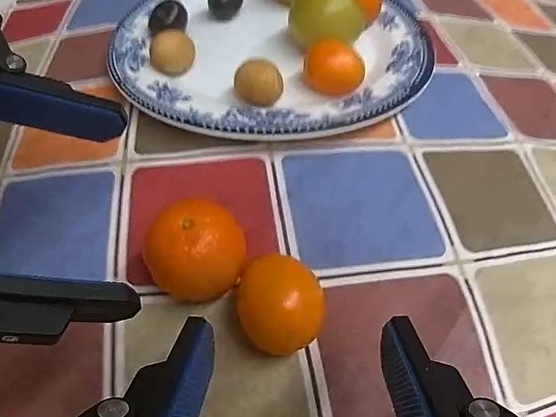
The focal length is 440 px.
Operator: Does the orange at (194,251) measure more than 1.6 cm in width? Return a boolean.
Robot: true
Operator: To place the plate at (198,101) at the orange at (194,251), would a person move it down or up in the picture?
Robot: down
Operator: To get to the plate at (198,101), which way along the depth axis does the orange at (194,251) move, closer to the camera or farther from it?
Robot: farther
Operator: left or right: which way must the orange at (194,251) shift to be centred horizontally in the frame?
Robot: right
